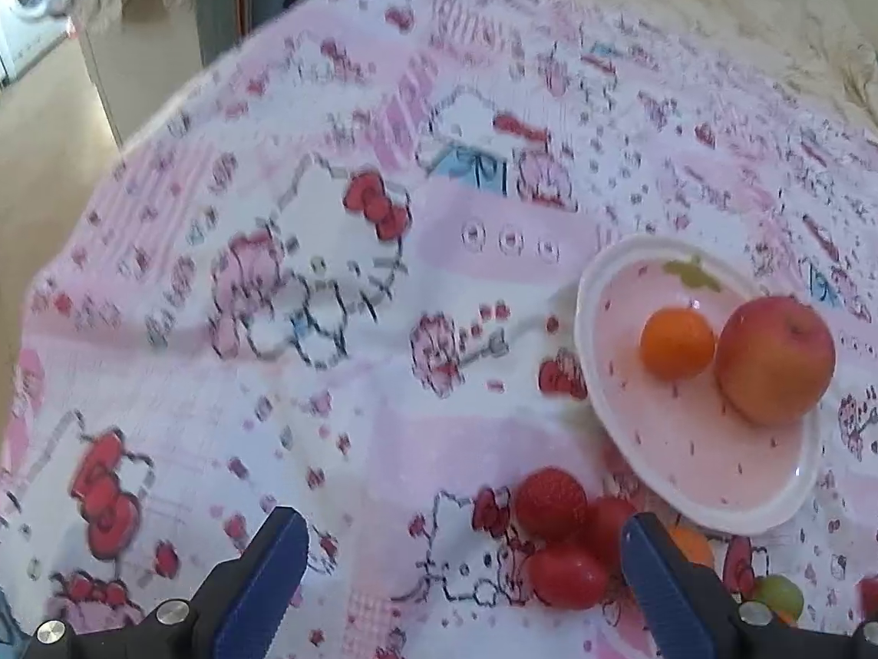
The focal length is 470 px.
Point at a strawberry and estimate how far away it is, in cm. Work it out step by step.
Position in the image: (551, 502)
Edge pixels: (521, 524), (579, 483)
Size in the image = √((579 − 521)² + (524 − 483)²) = 71 px
Physical size ≈ 3.1 cm
Distance = focal length × physical size / size in the image = 470 × 3.1 / 71 = 20.5 cm
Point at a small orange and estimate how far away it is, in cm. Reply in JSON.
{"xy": [679, 339], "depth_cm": 24.1}
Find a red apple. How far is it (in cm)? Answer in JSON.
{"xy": [777, 346], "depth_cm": 22.2}
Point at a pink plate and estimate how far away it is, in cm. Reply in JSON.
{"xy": [730, 475], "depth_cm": 25.1}
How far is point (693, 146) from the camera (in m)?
0.379
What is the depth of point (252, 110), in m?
0.245
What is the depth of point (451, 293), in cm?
25.5
